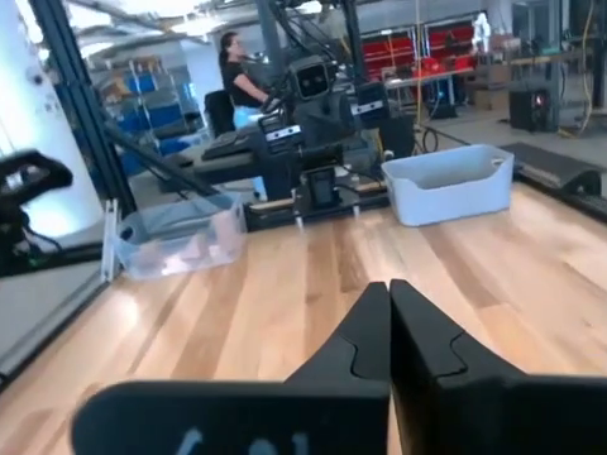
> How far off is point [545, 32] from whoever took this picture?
386.3 centimetres.
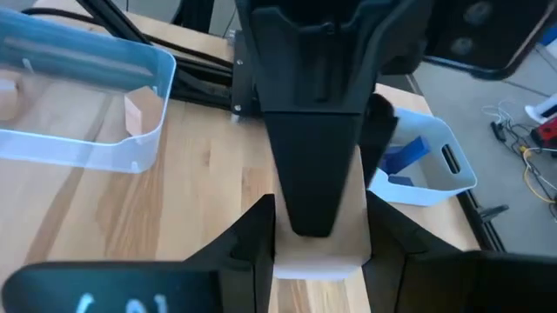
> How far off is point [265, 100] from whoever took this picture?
8.3 centimetres.
